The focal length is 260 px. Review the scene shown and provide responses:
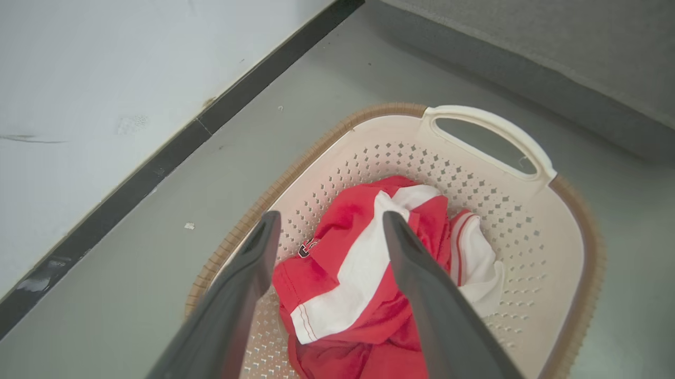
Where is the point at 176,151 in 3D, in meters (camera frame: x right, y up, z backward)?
(-0.280, 0.052, -0.444)

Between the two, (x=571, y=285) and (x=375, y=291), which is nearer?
(x=571, y=285)

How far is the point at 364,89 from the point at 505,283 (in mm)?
383

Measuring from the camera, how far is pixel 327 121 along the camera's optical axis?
0.464m

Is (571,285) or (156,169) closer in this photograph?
(571,285)

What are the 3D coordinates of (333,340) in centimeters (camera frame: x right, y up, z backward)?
(-0.5, -15.4, -24.6)

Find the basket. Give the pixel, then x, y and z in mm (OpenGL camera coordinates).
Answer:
[532, 236], at (164, -46, -213)

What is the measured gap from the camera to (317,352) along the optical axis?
0.259m

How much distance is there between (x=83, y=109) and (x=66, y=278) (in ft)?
0.944

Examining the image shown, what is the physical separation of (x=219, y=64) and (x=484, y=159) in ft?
1.342

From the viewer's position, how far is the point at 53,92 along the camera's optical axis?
27.7 centimetres

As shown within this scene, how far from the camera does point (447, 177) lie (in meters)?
0.263

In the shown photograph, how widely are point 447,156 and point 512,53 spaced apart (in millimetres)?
160

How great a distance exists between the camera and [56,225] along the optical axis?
362 mm

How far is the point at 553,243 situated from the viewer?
0.194m

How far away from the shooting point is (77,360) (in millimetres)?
335

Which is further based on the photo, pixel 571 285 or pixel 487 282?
pixel 487 282

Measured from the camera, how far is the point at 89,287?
382mm
